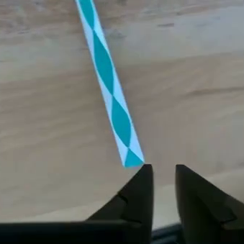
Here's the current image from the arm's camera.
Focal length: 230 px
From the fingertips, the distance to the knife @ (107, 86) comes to 5.6 cm.
